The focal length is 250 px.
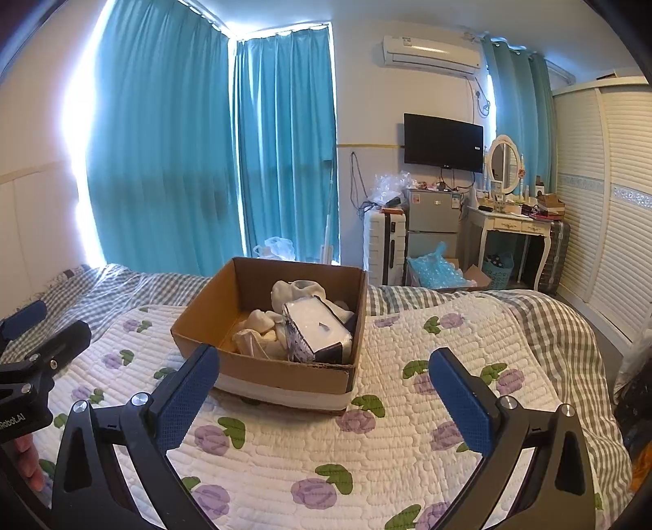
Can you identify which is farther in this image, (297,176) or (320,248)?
(320,248)

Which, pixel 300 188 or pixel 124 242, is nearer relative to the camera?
pixel 124 242

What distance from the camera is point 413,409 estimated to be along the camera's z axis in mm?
268

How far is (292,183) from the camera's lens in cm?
208.0

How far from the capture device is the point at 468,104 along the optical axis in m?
1.529

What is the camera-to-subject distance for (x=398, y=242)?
5.577 feet

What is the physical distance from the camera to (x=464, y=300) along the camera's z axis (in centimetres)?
41.4

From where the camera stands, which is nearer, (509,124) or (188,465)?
(188,465)

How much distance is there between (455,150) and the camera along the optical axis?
5.486 feet

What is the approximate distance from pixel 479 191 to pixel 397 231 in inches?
33.30

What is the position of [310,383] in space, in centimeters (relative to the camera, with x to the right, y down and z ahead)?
(-1.5, 11.1, 23.7)

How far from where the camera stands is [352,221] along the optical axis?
2.094m

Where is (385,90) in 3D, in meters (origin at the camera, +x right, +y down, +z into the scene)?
(0.495, -1.504, 1.620)

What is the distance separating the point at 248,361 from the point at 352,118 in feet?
6.821

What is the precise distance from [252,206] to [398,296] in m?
1.974

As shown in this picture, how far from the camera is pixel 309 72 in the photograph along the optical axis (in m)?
1.695

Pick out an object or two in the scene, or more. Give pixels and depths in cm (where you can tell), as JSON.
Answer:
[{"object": "cardboard box", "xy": [285, 376], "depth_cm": 23.5}, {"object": "television", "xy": [443, 142], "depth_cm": 166.3}, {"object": "white quilt", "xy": [406, 449], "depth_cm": 22.3}, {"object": "plastic-wrapped tissue pack", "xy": [316, 328], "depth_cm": 24.8}, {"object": "dressing table", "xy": [514, 224], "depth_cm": 147.3}, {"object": "grey checked blanket", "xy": [542, 321]}]

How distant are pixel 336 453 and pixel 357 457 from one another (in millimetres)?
24
